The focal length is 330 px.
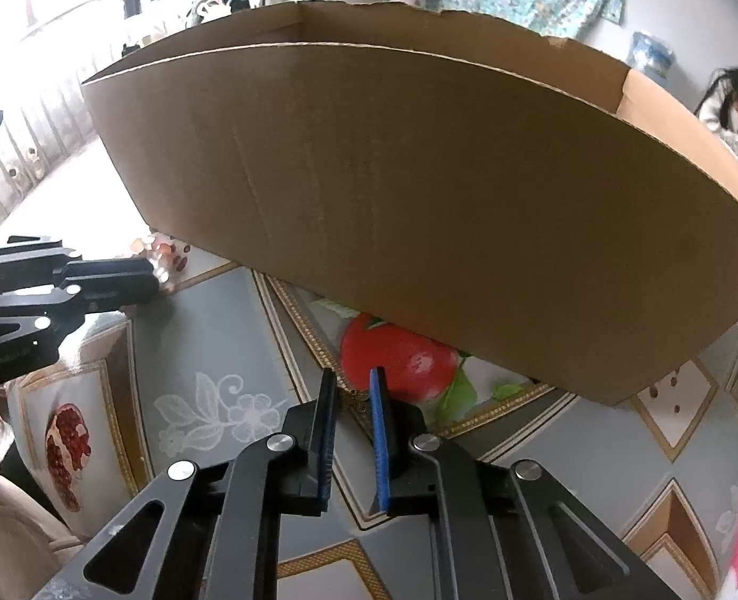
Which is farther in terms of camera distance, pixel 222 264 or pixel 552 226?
pixel 222 264

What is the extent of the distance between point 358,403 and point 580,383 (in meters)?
0.093

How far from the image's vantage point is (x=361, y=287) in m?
0.126

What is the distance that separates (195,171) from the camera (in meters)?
0.108

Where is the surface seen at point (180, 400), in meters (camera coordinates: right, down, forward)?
(-0.080, 0.043, 0.118)

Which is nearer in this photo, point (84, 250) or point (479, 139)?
point (479, 139)

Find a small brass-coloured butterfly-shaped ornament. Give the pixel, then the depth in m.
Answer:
(355,400), 0.122 m

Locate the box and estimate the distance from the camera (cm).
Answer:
[429,192], 7.5 cm

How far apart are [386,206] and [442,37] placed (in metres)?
0.214

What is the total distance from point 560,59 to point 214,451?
31.8 cm

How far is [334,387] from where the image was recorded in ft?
0.341

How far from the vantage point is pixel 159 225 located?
0.167 m

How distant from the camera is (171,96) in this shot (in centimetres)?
7.7

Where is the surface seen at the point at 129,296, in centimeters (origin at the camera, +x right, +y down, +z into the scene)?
(-11.8, -0.2, 13.0)

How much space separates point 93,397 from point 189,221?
105mm

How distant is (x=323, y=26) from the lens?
8.27 inches

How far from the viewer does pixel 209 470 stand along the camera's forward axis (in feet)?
0.215

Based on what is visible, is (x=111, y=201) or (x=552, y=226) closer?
(x=552, y=226)

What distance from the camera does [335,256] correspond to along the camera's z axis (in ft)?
0.381
